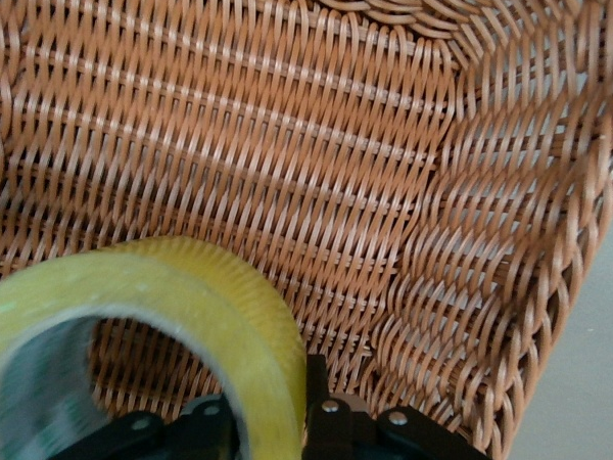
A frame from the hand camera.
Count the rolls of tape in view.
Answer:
There is one roll of tape.
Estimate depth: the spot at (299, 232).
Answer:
18.3cm
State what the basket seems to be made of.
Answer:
The basket seems to be made of woven wicker or a similar rattan-like material.
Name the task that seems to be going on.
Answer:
Moving a tape roll into or out of a basket.
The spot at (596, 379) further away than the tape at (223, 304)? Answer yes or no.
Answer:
Yes
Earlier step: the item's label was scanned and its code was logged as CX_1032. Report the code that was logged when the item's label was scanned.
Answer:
The logged code was CX_1032.
